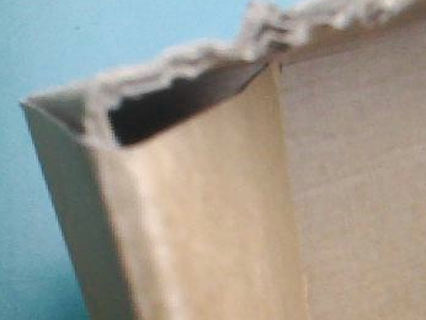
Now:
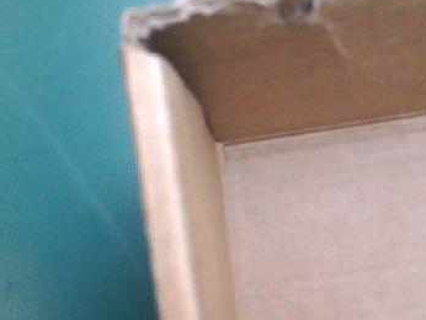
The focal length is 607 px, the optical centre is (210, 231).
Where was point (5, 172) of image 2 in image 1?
out of view
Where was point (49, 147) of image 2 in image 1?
out of view
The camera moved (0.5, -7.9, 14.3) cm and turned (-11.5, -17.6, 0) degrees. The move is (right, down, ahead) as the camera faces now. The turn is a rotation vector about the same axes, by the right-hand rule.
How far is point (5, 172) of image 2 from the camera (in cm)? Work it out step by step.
Same point in image 1: out of view, so can't triangulate
Depth by eye: about 17.4 cm
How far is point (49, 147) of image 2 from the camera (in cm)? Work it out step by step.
Same point in image 1: out of view, so can't triangulate
Depth by eye: about 17.4 cm
